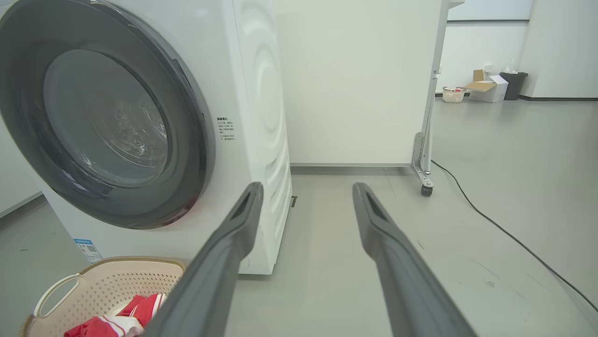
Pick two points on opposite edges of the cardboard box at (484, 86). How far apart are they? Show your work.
Actual span ≈ 35.9 cm
Opposite edges: (471, 83), (505, 92)
Span in the image = √((505 − 471)² + (92 − 83)²) = 35 px
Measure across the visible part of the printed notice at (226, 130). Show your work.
Actual span ≈ 4.1 cm
Opposite edges: (224, 117), (228, 140)
Span in the image = √((228 − 224)² + (140 − 117)²) = 23 px
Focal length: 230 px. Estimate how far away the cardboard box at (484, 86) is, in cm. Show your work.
Distance = focal length × actual span / span in the image = 230 × 35.9 / 35 = 235.9 cm
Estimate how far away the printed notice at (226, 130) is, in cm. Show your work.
Distance = focal length × actual span / span in the image = 230 × 4.1 / 23 = 41.0 cm
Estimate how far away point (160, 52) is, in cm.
34.3
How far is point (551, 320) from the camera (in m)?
0.480
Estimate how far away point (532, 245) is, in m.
0.668
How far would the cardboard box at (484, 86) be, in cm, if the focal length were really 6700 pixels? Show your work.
Distance = focal length × actual span / span in the image = 6700 × 35.9 / 35 = 6872.3 cm
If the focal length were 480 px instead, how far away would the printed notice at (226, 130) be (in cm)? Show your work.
Distance = focal length × actual span / span in the image = 480 × 4.1 / 23 = 85.6 cm
